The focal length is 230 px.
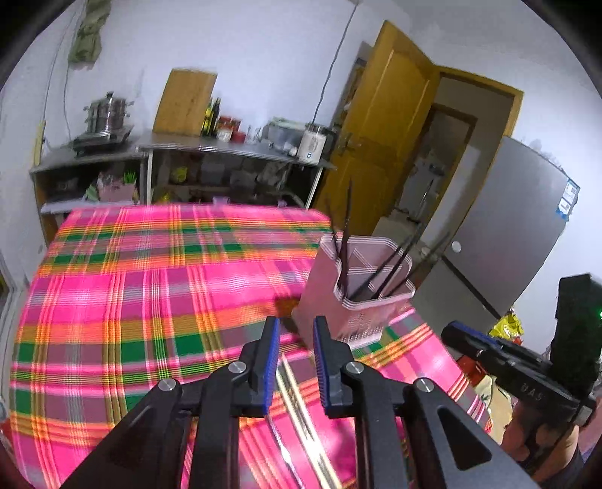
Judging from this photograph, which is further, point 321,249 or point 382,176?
point 382,176

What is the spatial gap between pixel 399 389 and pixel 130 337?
1.015 feet

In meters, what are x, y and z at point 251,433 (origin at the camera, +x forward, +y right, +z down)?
(0.201, -0.051, 0.189)

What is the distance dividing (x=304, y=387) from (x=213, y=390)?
237mm

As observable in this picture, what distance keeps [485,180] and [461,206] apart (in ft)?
6.24

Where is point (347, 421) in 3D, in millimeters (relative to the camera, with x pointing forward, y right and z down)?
(240, 62, 202)

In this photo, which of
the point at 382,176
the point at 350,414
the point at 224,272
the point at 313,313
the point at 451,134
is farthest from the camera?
the point at 451,134

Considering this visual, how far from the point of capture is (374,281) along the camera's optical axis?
12.83 inches

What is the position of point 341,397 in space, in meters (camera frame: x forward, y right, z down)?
(0.067, 0.014, 0.045)

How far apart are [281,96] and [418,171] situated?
9.351 feet

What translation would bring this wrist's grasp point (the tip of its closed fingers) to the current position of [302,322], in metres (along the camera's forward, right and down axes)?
(0.215, 0.007, 0.057)

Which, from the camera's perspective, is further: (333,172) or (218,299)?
(333,172)

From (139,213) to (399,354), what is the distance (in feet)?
2.07

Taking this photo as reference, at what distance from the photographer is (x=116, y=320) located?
239 mm

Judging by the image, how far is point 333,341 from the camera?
3.79 inches

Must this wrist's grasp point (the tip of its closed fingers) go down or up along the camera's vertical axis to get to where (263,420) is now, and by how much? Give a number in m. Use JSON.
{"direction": "down", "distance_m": 0.146}

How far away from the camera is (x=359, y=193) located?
1780 mm

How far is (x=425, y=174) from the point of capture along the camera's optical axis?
3322 millimetres

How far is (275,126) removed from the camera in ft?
4.38

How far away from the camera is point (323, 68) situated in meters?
1.27

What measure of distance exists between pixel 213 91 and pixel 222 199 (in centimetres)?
76.3

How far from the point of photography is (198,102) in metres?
1.08

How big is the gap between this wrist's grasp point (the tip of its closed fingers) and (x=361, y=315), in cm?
16.9

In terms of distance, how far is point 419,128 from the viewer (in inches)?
62.22

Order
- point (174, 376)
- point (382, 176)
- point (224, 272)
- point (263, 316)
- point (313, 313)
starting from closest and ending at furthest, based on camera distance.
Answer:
point (174, 376) → point (313, 313) → point (263, 316) → point (224, 272) → point (382, 176)

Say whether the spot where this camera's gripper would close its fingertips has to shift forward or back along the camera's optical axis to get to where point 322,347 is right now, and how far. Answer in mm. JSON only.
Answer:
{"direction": "back", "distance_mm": 39}

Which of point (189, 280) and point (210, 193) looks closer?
point (189, 280)
